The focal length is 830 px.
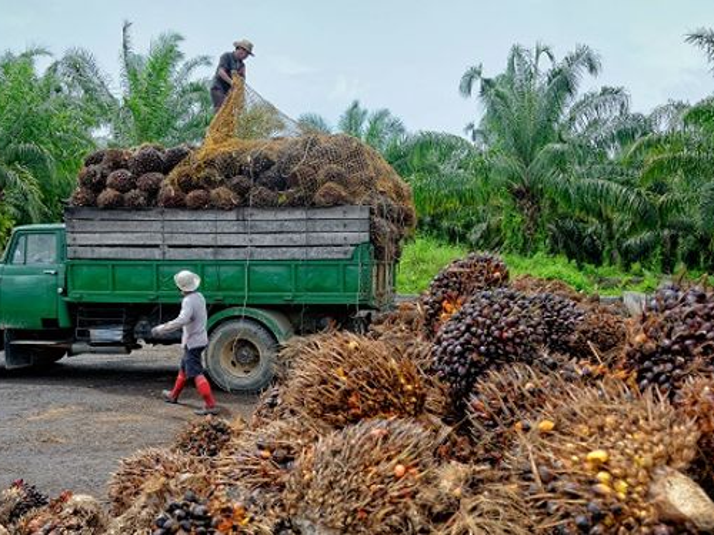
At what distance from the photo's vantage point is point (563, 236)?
32.1 metres

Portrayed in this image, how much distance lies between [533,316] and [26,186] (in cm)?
1916

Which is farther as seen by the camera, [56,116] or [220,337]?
[56,116]

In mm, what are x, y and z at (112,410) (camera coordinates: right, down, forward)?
(-2644, 1543, 9071)

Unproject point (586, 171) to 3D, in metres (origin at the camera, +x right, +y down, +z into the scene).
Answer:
(6.18, -2.58, 22.30)

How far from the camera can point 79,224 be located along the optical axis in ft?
33.9

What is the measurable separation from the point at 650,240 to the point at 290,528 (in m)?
31.5

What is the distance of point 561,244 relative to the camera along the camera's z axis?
104 feet

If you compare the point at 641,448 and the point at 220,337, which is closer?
the point at 641,448

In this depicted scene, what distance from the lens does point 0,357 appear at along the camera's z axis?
1339 centimetres

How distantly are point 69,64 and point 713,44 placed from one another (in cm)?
1626

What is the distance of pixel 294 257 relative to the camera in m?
9.91

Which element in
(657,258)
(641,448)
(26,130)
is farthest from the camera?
(657,258)

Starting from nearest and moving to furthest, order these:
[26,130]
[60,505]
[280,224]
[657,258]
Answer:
[60,505], [280,224], [26,130], [657,258]

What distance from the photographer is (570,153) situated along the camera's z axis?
66.1 ft

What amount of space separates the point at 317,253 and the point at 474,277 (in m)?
5.88

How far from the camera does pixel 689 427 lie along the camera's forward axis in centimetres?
219

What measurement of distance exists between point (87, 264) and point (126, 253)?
1.77 ft

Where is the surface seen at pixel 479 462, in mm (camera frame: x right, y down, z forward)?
(387, 620, 2632)

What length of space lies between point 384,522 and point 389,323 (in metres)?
2.02

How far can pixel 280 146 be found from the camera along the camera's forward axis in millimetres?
9690

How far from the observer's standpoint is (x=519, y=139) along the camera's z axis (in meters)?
21.6
